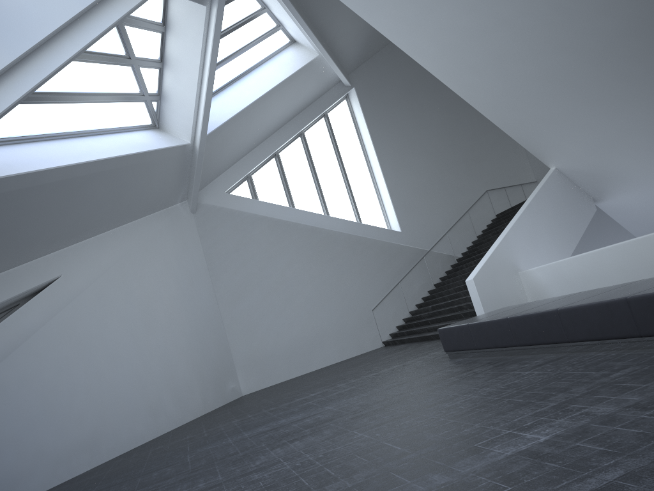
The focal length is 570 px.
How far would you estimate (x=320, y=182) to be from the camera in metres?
20.5

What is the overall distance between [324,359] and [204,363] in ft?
14.3

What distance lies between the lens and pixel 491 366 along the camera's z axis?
25.8 feet

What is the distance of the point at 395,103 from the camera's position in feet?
74.0

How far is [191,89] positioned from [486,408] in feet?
37.9

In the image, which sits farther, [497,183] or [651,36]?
[497,183]

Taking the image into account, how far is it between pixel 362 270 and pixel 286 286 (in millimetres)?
3023

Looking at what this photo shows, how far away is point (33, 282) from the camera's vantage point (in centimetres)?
1047

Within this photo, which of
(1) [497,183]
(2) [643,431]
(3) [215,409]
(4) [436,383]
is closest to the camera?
(2) [643,431]

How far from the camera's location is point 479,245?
845 inches

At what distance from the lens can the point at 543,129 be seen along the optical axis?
48.9 feet

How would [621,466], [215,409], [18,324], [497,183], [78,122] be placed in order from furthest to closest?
[497,183] > [215,409] > [78,122] > [18,324] > [621,466]

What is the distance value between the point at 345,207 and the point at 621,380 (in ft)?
52.7

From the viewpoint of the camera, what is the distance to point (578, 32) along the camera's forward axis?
10650 mm

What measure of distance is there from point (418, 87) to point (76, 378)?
705 inches

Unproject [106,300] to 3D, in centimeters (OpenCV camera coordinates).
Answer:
(-467, 116, 1201)

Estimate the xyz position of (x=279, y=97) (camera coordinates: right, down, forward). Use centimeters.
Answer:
(-153, -475, 1819)

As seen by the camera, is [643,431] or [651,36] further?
[651,36]

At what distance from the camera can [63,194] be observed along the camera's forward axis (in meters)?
10.7

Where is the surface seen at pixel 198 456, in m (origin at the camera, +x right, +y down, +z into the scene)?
(-1.79, 2.93, 7.89)

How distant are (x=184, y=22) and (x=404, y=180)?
10841mm

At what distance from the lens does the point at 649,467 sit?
2.98m
